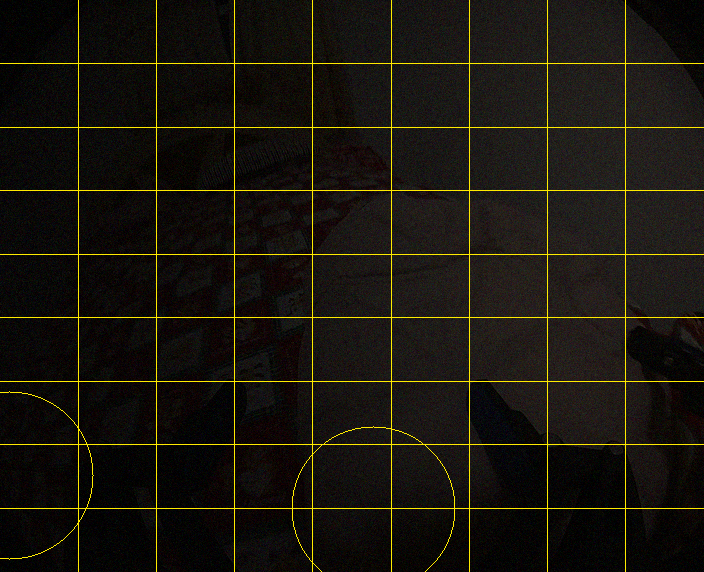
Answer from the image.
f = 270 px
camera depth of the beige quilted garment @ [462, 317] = 18 cm.
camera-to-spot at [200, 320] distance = 27 cm.
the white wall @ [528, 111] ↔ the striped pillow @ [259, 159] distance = 134 cm.
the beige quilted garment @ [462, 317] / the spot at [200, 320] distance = 27 cm.
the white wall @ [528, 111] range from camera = 85 cm.
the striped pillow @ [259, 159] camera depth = 111 cm.
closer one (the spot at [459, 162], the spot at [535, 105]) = The spot at [535, 105].
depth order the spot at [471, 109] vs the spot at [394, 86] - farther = The spot at [394, 86].
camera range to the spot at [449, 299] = 19 cm.
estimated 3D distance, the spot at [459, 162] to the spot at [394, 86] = 72 cm.
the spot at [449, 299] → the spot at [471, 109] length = 156 cm.
